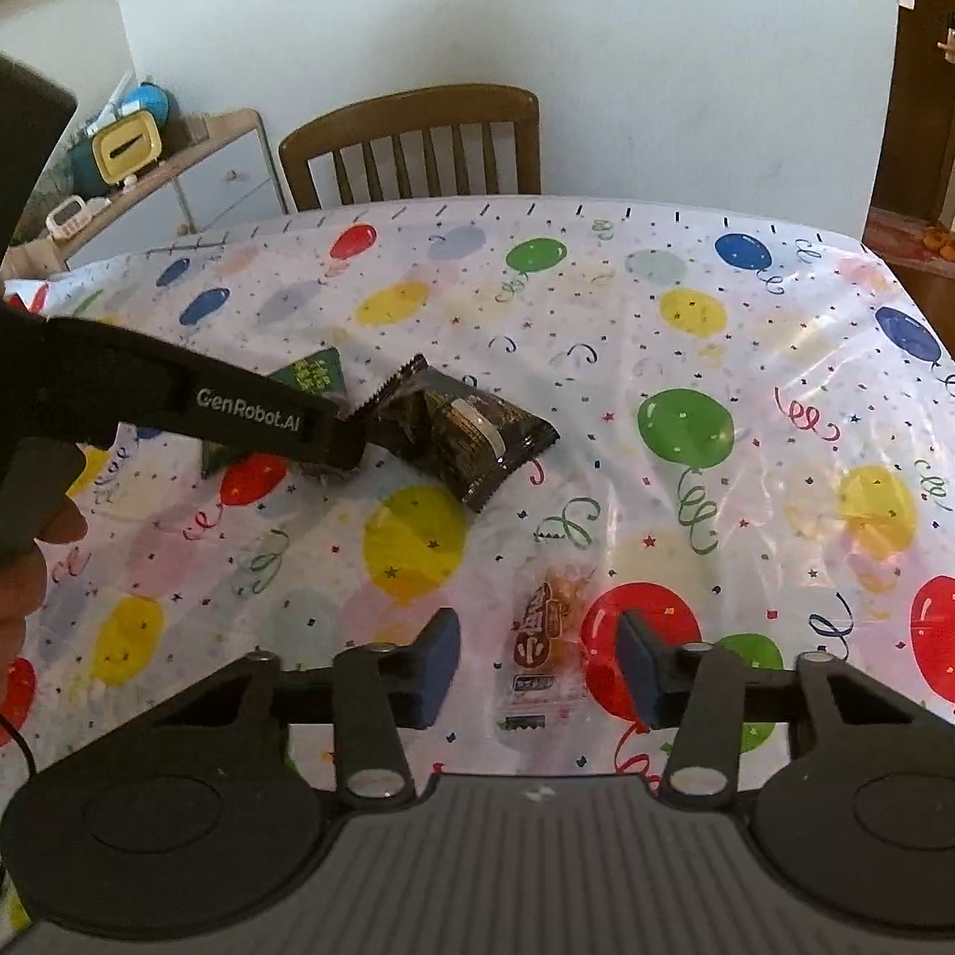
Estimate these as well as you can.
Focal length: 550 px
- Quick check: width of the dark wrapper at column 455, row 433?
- 1.6 in or so.
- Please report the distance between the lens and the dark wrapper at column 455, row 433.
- 8.2 in or so.
